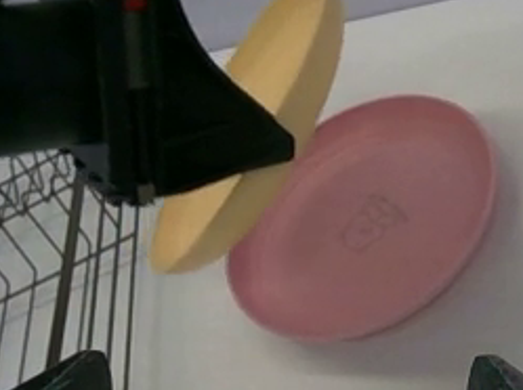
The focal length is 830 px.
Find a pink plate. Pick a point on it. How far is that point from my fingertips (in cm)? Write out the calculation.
Where the fingertips would meet: pixel (284, 374), depth ~ 14.9 cm
Pink plate: pixel (379, 217), depth ~ 56.1 cm
Ahead = object depth - fingertip depth = 56.1 - 14.9 = 41.2 cm
Right of the fingertips ~ 4.8 cm
Down from the fingertips ~ -5.4 cm
Total distance = sqrt(ahead**2 + right**2 + down**2) = sqrt(41.2**2 + 4.8**2 + (-5.4)**2) = 41.8 cm
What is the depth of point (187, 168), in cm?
35.3
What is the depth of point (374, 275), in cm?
53.2
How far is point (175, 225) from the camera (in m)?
0.47
